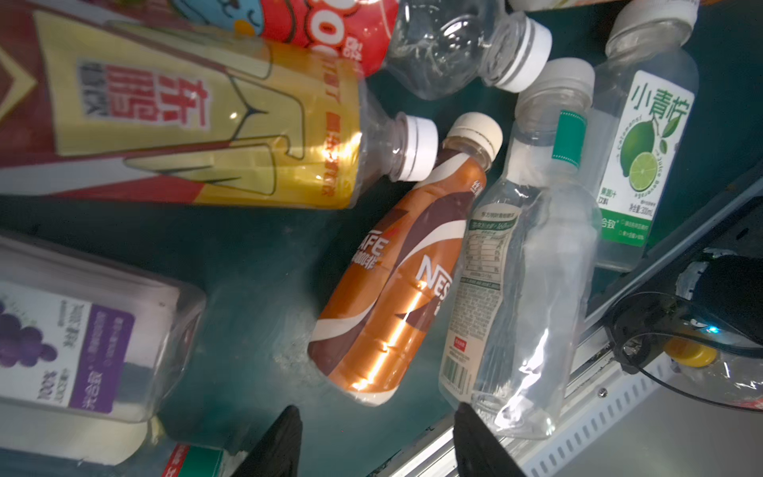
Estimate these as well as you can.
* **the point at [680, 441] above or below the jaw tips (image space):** below
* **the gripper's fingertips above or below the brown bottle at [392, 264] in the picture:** below
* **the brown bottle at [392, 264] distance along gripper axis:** 67 millimeters
